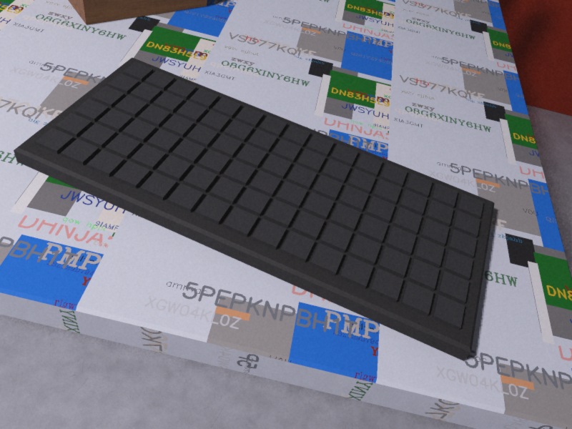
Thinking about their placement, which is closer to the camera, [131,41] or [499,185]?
[499,185]

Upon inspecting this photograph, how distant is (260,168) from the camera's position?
1.128ft

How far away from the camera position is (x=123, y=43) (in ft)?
1.43

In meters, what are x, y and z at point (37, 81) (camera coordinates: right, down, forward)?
(-0.189, -0.101, 0.384)

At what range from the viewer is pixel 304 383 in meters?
0.29

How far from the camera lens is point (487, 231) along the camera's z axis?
342 millimetres

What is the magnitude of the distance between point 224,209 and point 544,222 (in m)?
0.24

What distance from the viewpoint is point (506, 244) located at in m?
0.36

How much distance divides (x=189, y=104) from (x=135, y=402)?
3.046 ft

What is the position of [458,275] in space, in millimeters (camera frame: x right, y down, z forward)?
(106, 38, 311)

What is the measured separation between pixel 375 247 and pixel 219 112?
15.5 centimetres

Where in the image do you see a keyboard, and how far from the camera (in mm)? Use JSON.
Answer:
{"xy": [277, 199], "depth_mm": 327}

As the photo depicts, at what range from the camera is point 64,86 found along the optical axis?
1.264 feet

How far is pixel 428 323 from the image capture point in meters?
0.28

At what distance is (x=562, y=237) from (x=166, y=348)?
5.678ft

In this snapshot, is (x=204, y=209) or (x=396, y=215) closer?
(x=204, y=209)

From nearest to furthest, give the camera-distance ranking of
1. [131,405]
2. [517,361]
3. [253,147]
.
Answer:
1. [517,361]
2. [253,147]
3. [131,405]

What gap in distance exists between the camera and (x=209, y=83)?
1.378 ft
